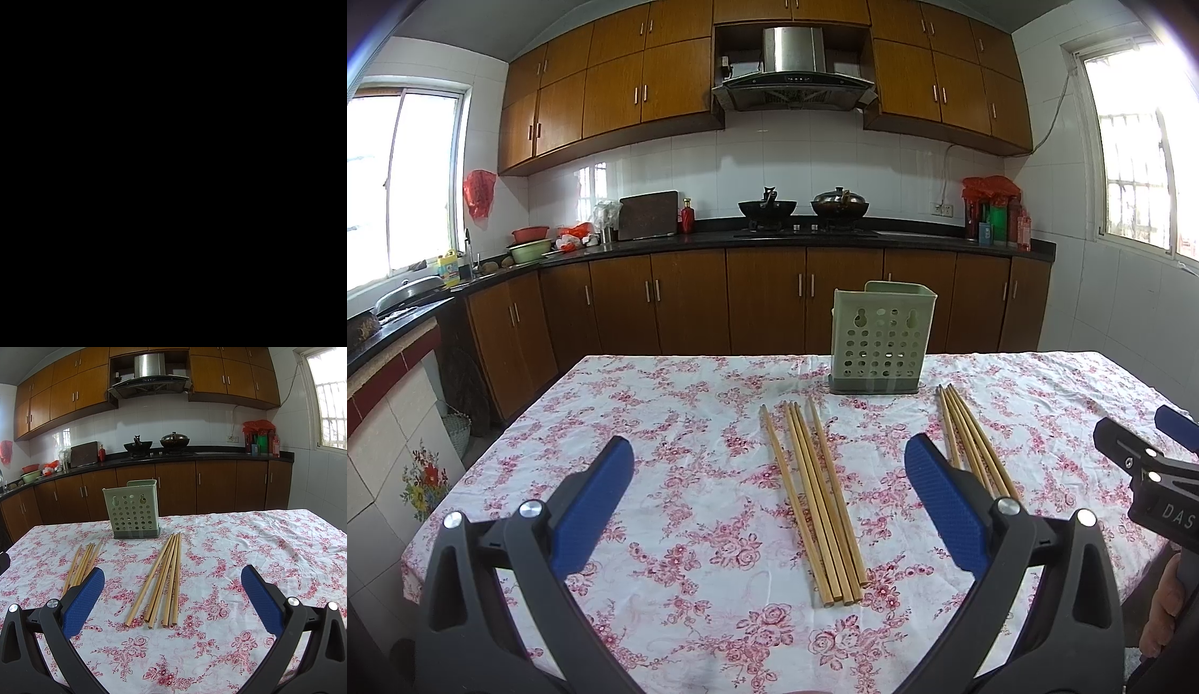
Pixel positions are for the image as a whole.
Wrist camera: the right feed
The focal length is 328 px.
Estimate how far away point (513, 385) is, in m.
1.236
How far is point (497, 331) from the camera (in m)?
1.124
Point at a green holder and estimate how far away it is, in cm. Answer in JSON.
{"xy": [882, 337], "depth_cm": 37.3}
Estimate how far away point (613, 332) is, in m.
1.532
